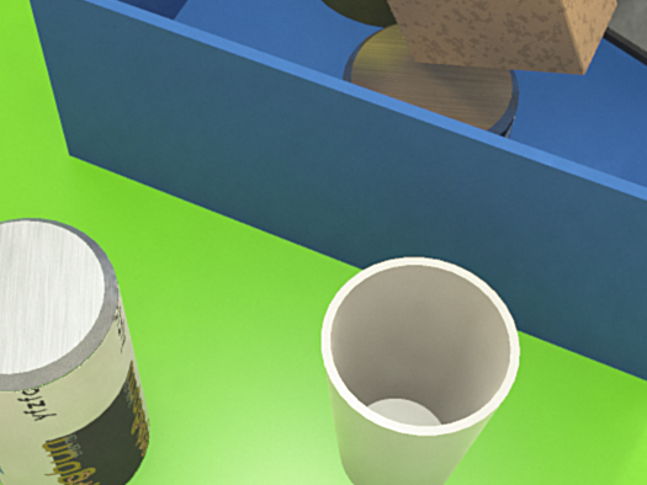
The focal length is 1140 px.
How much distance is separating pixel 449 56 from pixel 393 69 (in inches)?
1.13

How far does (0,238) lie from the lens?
15.22 inches

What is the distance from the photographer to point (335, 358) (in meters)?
0.42

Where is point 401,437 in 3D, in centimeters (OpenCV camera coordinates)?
(2.6, 6.6, 38.5)

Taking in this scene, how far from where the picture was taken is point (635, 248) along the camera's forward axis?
0.43m

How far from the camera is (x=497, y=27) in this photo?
0.50 metres

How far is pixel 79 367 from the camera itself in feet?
1.21

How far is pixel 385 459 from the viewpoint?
41.3cm

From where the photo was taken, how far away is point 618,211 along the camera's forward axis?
41.7 centimetres

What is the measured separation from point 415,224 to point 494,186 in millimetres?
53

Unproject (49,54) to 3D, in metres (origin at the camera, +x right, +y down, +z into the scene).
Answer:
(-0.119, -0.082, 0.492)

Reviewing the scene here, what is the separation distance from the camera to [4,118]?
1.862 ft
